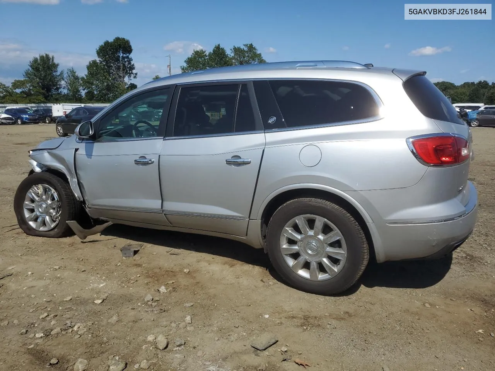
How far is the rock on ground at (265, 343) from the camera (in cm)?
277.7
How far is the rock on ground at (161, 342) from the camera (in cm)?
274.8
